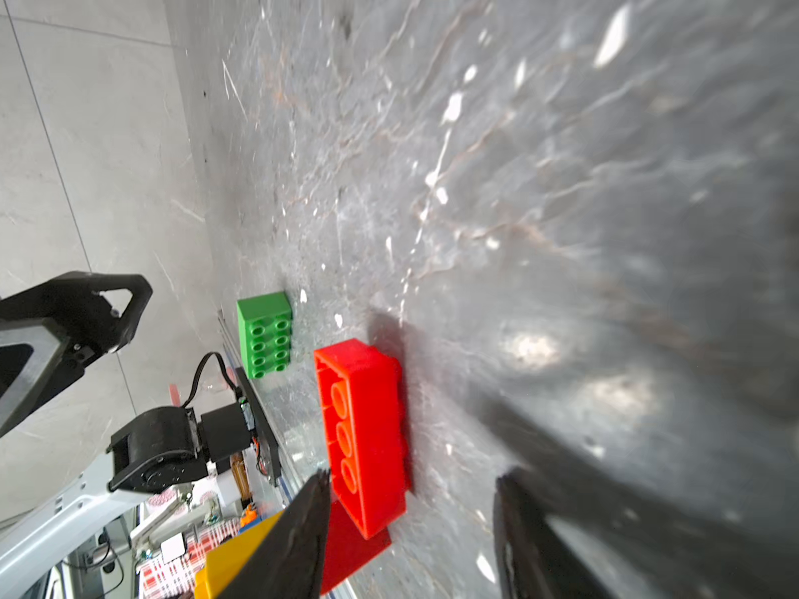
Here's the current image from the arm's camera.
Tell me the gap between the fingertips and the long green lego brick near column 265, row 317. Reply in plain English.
From the fingertips, the distance to the long green lego brick near column 265, row 317 comes to 17.6 centimeters.

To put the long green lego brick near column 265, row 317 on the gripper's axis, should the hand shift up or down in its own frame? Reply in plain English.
In the gripper frame, the vertical direction toward the long green lego brick near column 265, row 317 is down.

